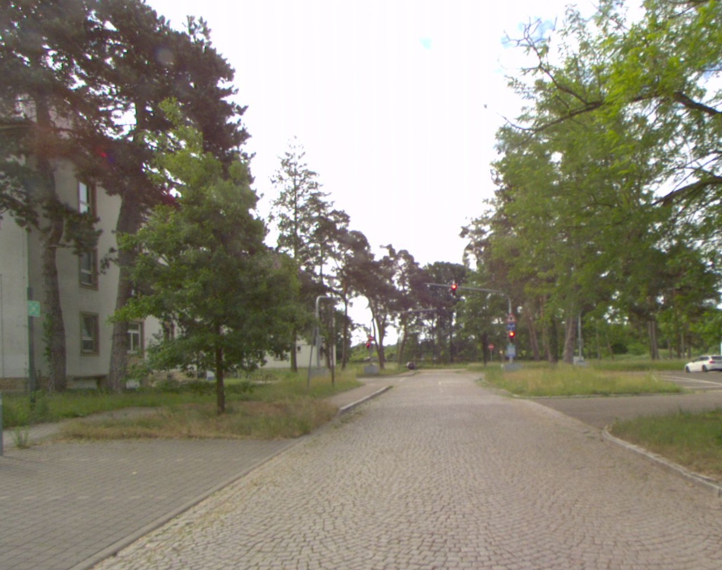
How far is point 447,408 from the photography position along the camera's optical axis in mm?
17444

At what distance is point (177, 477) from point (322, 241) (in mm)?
50043

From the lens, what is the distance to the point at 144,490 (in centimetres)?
800

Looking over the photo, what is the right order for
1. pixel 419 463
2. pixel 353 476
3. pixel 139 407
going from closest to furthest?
pixel 353 476 → pixel 419 463 → pixel 139 407

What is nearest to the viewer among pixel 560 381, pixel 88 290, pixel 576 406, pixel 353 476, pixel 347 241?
pixel 353 476

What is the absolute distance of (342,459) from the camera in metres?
9.57

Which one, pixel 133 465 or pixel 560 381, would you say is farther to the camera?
pixel 560 381

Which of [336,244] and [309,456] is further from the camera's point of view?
[336,244]

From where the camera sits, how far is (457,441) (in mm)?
10493

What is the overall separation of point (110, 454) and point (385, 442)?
519 centimetres

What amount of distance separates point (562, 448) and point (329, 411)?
755cm

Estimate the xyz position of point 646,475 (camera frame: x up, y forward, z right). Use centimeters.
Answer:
(-272, 707, 415)

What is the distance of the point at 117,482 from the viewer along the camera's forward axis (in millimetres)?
8602

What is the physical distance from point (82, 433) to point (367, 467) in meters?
7.20

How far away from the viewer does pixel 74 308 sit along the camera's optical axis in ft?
97.5

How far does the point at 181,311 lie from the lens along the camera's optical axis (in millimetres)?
15898

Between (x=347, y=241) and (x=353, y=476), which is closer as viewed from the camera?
(x=353, y=476)

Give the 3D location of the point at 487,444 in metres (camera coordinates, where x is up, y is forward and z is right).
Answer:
(-3.03, 9.85, 2.45)

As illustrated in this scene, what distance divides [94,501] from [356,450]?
4.46m

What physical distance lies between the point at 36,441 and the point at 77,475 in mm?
4368

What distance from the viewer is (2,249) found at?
27.2 metres

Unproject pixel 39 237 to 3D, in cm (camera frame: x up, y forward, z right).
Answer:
(184, 2797, -1394)

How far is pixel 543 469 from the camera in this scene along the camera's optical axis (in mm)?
7522
